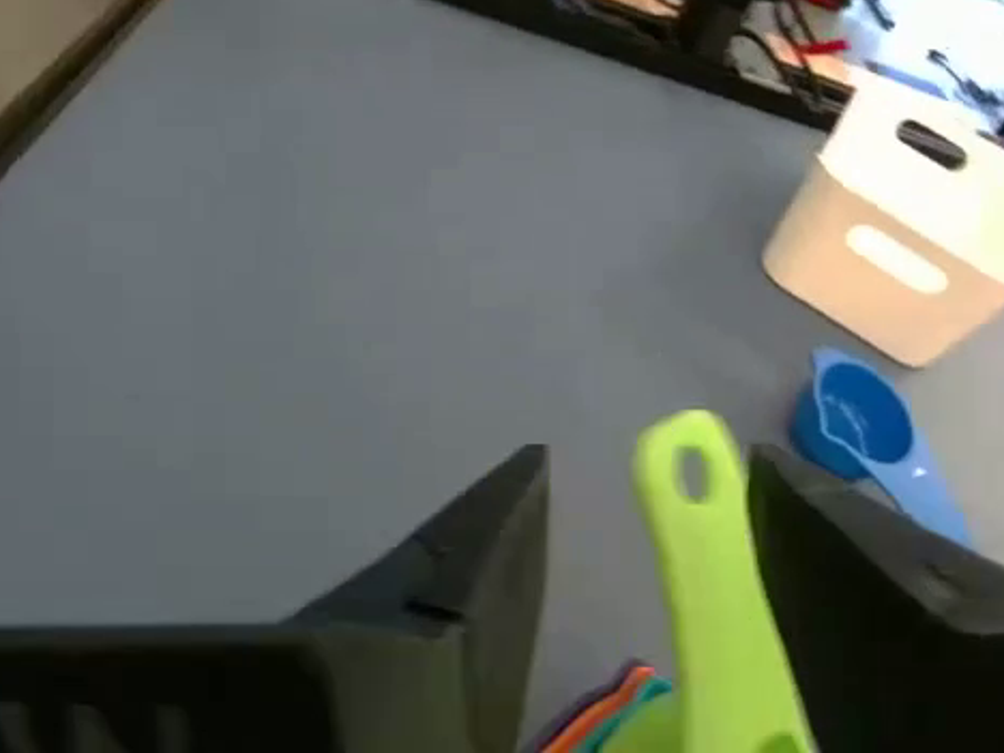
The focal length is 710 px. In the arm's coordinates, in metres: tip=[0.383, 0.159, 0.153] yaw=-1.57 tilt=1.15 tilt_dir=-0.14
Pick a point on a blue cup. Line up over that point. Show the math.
Blue cup: at (872, 449)
Where the gripper would land: below the image
Error right in the image ≈ 0.173 m
Error up in the image ≈ 0.150 m
Image right, in the arm's axes = (cos(yaw), sin(yaw)) = (cos(-1.57), sin(-1.57)) = (0.001, -1.000)
Image up, in the arm's axes = (-sin(yaw), cos(yaw)) = (1.000, 0.001)
Move = error right × image right + error up × image up = 0.173 × (0.001, -1.000) + 0.150 × (1.000, 0.001) = (0.150, -0.173) m
New position = tip + move = (0.383, 0.159) + (0.150, -0.173) = (0.533, -0.014) m
Distance to move = √(0.150² + (-0.173)²) = 0.229 m
Lined up before the move (within 0.02 m)? 0.229 ≥ 0.02, so no
